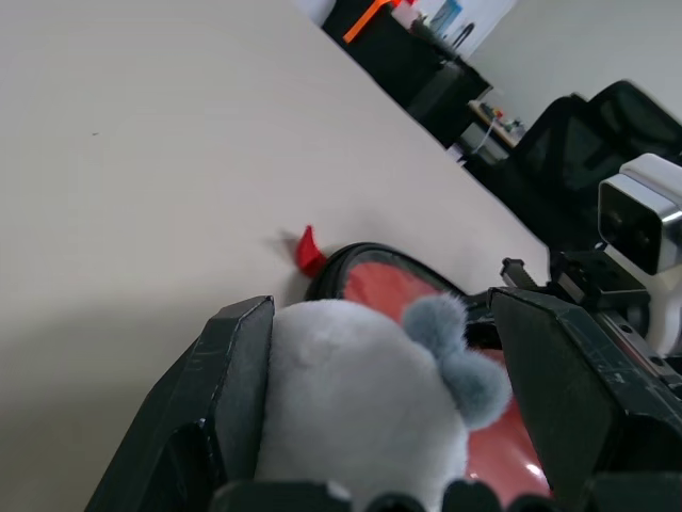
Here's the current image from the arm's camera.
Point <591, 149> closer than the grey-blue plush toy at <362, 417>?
Nope
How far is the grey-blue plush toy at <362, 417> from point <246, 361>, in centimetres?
That's roughly 2.7 centimetres.
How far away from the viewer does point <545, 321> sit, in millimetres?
Close to 84 millimetres.
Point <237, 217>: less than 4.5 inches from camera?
Nope
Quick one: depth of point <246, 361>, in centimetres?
That's 8.2 centimetres.
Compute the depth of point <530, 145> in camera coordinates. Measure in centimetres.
I'd say 128.8 centimetres.
